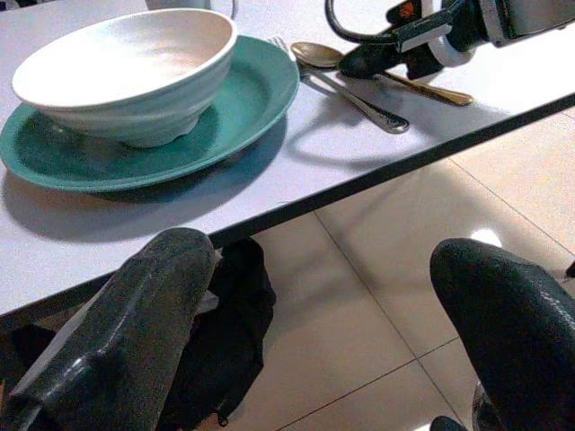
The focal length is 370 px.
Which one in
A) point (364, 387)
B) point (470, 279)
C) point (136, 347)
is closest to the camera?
point (136, 347)

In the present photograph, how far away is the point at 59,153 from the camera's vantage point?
25.6 centimetres

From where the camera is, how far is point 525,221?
3.431 ft

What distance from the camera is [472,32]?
23.5cm

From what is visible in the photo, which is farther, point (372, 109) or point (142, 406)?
point (372, 109)

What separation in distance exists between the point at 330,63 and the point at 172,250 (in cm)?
30.3

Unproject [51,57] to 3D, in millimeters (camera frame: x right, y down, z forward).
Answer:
(-177, -118, 264)

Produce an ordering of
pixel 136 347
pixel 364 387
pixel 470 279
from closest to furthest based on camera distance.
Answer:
1. pixel 136 347
2. pixel 470 279
3. pixel 364 387

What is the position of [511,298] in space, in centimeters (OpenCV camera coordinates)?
(4.2, 1.6, 7.0)

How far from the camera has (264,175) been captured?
0.774ft

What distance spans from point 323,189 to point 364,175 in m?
0.03

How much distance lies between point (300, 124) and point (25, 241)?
19.3 cm

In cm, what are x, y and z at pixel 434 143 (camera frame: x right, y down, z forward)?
(9.5, -5.0, 24.5)

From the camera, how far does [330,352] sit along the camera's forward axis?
0.85 meters

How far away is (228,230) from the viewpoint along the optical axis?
20.8 centimetres

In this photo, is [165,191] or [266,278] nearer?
[165,191]

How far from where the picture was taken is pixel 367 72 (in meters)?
0.31

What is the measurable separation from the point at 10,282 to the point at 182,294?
0.571 ft

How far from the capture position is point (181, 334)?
8.1 centimetres

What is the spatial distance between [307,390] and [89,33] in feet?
2.52

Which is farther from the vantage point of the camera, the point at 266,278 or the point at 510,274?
the point at 266,278

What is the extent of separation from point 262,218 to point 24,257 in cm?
13.8

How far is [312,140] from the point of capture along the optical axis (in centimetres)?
25.6
